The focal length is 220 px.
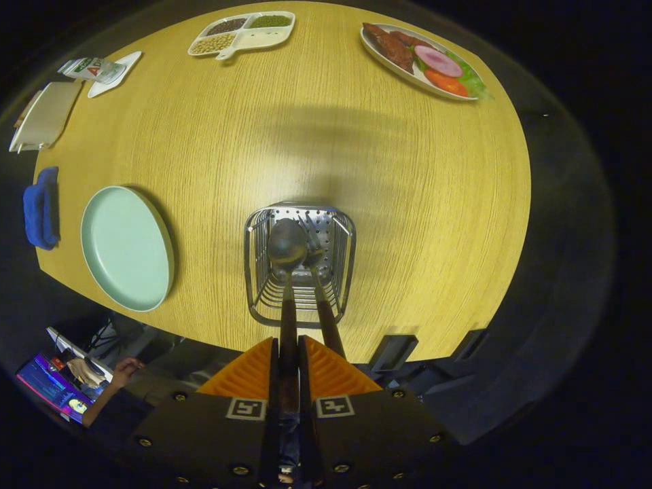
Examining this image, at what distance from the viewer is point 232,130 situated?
8.42 inches

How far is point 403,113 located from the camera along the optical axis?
0.699 ft

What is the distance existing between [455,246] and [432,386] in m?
0.563

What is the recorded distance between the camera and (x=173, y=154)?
0.215 metres

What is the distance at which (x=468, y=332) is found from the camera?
0.309m

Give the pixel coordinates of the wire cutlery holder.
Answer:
[256, 299]

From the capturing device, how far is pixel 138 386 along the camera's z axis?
22.9 centimetres

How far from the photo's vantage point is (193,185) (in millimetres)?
229

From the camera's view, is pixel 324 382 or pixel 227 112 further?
pixel 227 112

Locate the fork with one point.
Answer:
(322,285)

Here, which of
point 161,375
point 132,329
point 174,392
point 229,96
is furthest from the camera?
point 132,329

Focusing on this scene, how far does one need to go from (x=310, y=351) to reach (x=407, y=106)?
0.997ft

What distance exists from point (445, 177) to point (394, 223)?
0.320ft

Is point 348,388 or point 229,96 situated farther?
point 229,96

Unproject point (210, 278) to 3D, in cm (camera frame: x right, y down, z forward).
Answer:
(-15.0, 5.0, 26.0)

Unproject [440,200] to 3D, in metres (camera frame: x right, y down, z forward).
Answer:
(0.142, -0.061, 0.243)

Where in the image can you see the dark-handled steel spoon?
(287, 246)

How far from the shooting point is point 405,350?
0.962ft

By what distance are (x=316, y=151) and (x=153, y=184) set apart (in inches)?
8.61

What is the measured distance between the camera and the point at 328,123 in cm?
21.7

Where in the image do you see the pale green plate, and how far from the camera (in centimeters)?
[125,247], 23.0 centimeters
